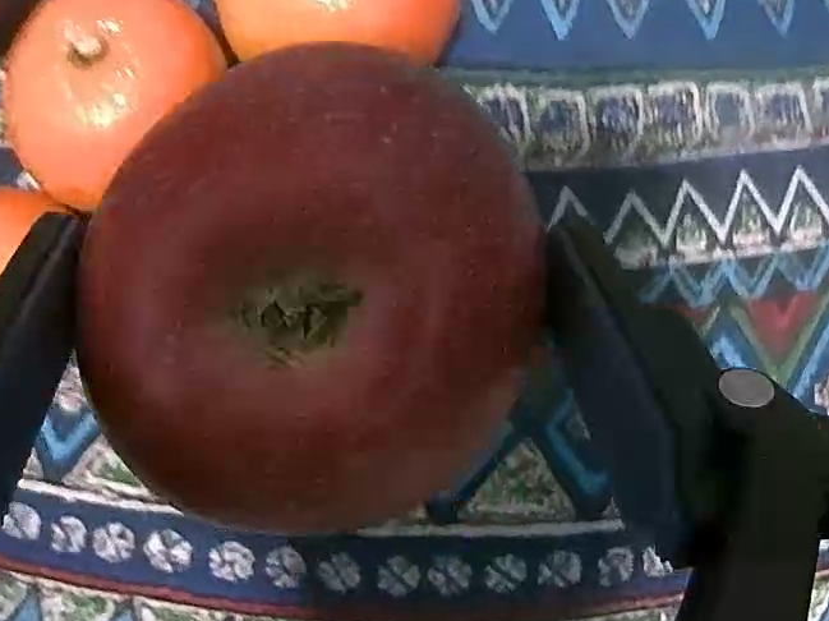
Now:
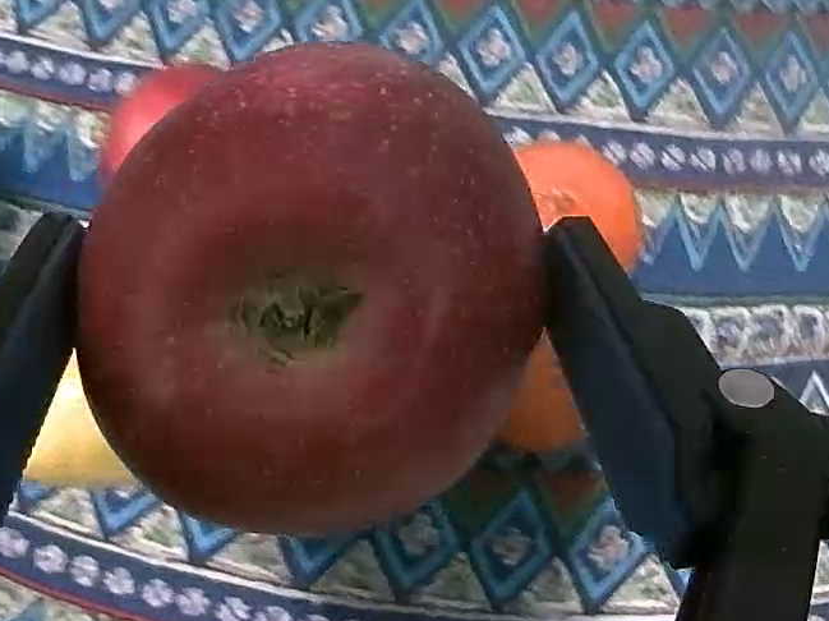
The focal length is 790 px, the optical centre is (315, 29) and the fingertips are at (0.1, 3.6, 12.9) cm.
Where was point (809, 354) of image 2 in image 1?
[733, 147]
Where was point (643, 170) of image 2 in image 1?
out of view
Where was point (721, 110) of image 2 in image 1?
out of view
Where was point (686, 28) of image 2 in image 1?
out of view
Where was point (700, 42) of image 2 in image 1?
out of view
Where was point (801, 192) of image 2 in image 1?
out of view
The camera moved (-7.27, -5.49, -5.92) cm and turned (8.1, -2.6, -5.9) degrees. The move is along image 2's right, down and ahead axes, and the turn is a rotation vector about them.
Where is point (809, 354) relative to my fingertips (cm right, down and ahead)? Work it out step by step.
Same point in image 1: (733, 147)
Lens distortion: too large to triangulate
Depth by eye: about 25.0 cm
Right of the camera: about 19.7 cm
Down from the camera: about 13.0 cm
Offset = (right, down, depth) - fingertips = (19.7, 13.0, 25.0) - (0.1, 3.6, 12.9) = (19.6, 9.4, 12.1) cm
Is that point where the fingertips would close? no
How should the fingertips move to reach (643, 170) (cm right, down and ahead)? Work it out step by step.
Same point in image 1: out of view, so can't triangulate
Depth by eye: about 31.1 cm
Right of the camera: about 13.9 cm
Down from the camera: about 6.0 cm
Offset = (right, down, depth) - fingertips = (13.9, 6.0, 31.1) - (0.1, 3.6, 12.9) = (13.8, 2.4, 18.2) cm
Is that point where the fingertips would close? no
